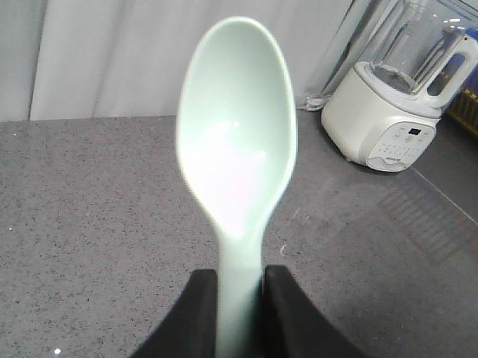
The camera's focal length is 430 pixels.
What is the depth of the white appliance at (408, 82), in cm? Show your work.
Physical size ≈ 20.9 cm
Opposite edges: (364, 51), (445, 107)
Apparent size = sqrt((445 - 364)^2 + (107 - 51)^2) = 98 px
Distance from the camera = focal length * physical size / apparent size = 430 * 20.9 / 98 = 91.7 cm
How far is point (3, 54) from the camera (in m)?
0.56
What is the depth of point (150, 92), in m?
0.77
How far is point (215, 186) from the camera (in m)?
0.14
